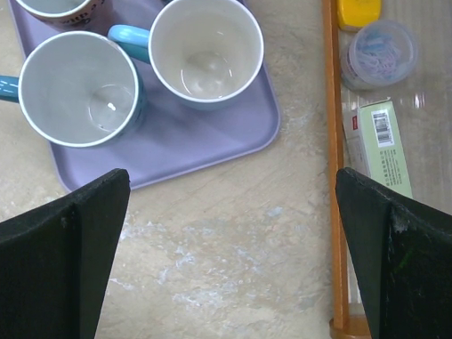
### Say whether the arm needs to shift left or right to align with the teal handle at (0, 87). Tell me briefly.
Going by the photo, left.

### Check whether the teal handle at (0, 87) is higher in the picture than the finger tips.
Yes.

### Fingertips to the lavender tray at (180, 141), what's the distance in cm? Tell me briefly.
About 20.5 centimetres from the lavender tray.

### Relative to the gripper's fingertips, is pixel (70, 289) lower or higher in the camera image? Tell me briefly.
In the camera image, pixel (70, 289) appears lower than the gripper's fingertips.

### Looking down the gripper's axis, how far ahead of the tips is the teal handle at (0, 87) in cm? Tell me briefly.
10.3 centimetres from the fingertips.

